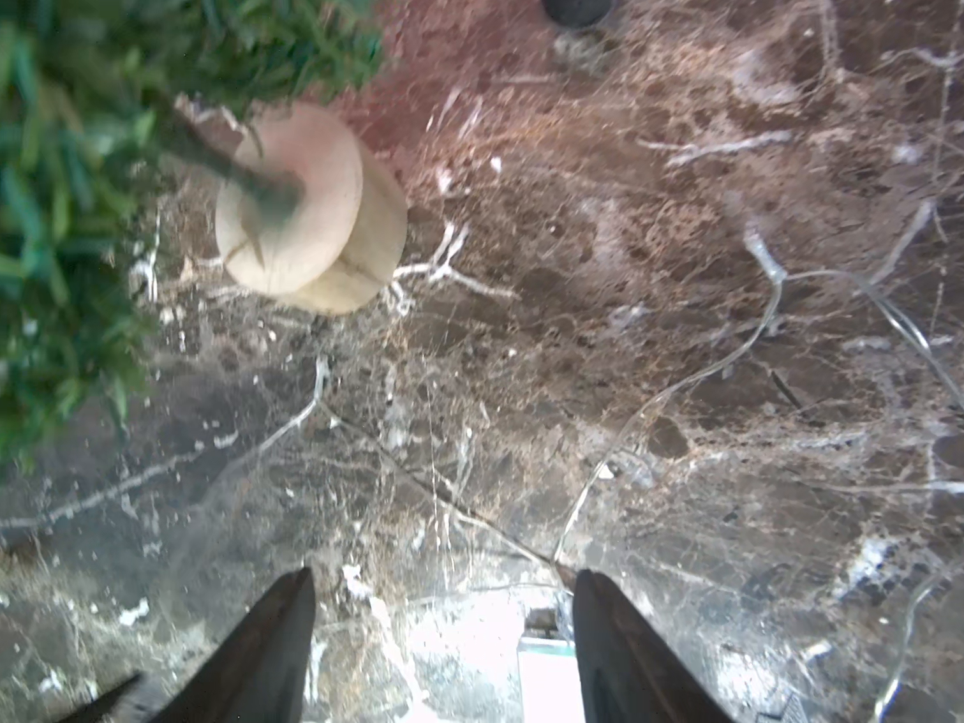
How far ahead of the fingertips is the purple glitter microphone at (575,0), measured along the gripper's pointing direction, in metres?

0.193 metres

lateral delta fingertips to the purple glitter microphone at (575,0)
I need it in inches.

right by 2.5 inches

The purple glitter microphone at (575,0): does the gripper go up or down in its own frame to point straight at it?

up

